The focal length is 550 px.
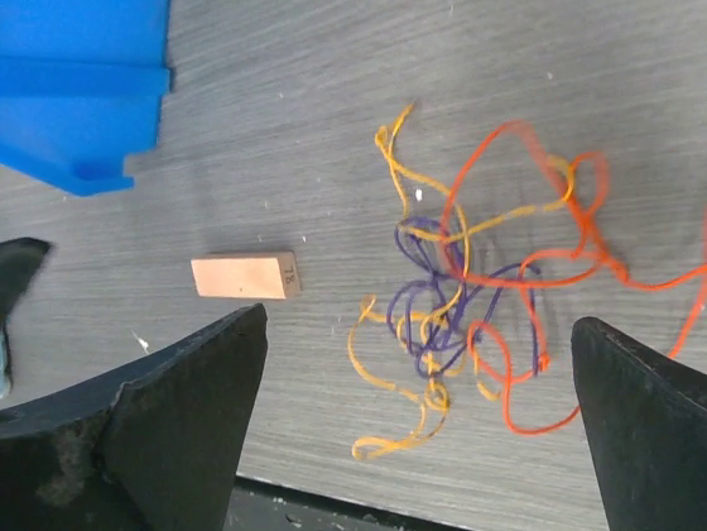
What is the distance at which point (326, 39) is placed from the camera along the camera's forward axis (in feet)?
0.90

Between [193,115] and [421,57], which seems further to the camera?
[193,115]

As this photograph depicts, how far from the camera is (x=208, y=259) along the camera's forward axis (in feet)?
1.14

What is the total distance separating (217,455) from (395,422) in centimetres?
20.2

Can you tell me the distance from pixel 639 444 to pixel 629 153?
5.58 inches

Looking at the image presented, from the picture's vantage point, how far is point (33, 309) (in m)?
0.53

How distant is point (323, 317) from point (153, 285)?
0.511 ft

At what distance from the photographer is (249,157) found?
32.5 cm

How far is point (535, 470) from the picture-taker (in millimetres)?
265

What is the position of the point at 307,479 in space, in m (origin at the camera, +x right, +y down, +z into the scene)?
(-0.030, 0.143, 0.372)

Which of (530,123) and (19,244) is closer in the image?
(530,123)

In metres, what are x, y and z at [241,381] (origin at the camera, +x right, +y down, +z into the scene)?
(-0.027, 0.028, 0.137)

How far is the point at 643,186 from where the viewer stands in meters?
0.20

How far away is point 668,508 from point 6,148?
31.7 cm

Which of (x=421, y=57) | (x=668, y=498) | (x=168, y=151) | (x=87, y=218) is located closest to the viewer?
(x=668, y=498)

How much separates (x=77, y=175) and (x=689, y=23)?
31.2 cm

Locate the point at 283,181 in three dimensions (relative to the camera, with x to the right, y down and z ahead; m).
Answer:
(-0.038, -0.047, 0.314)

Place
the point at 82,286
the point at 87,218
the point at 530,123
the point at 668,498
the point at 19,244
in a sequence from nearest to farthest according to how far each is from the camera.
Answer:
the point at 668,498 → the point at 530,123 → the point at 19,244 → the point at 87,218 → the point at 82,286

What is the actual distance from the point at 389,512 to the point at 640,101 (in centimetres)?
27.1

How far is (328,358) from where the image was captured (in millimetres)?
329

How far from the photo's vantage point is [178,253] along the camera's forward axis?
0.39 metres

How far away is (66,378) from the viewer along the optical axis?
0.53 meters

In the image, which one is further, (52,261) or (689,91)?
(52,261)
